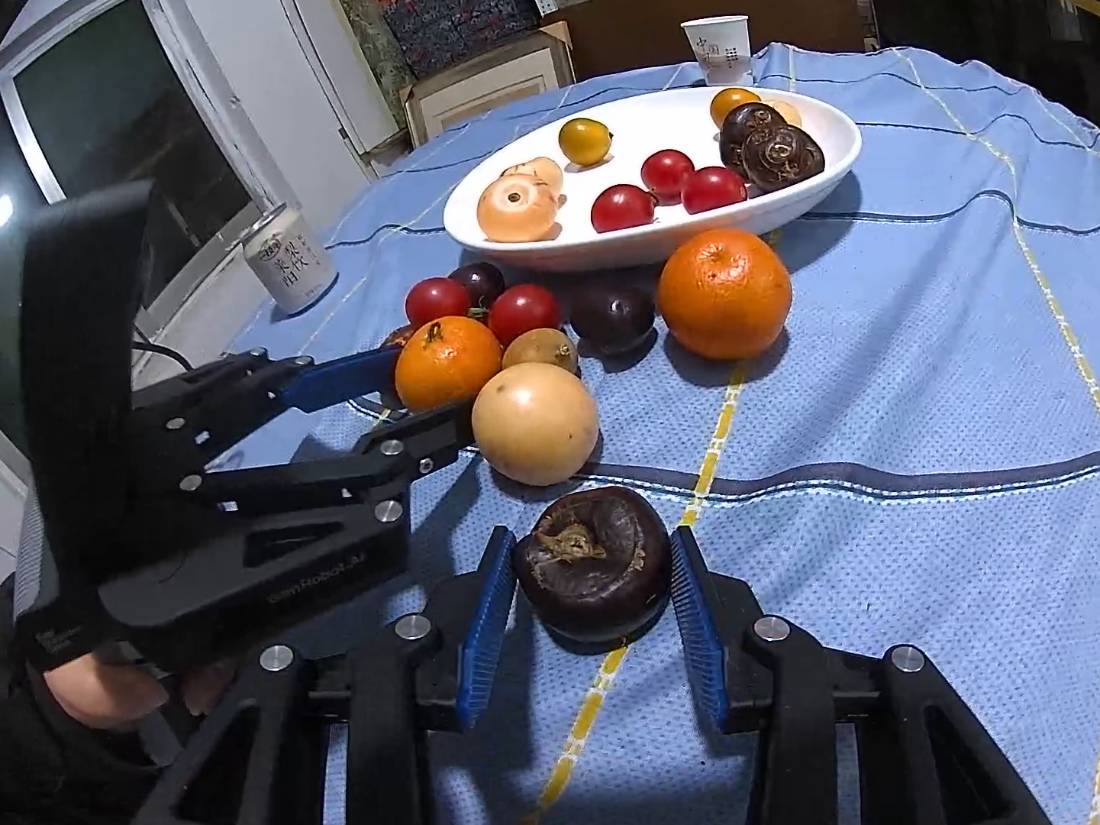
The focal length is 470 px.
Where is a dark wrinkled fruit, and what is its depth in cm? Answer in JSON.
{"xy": [591, 567], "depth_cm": 10.9}
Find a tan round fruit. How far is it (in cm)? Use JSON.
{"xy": [533, 418], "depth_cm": 13.9}
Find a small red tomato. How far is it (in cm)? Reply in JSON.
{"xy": [714, 187], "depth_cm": 19.0}
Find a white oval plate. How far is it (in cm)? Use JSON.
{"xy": [672, 118], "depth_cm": 31.7}
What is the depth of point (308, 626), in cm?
14.9
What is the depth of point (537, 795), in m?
0.09
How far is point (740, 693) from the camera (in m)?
0.06
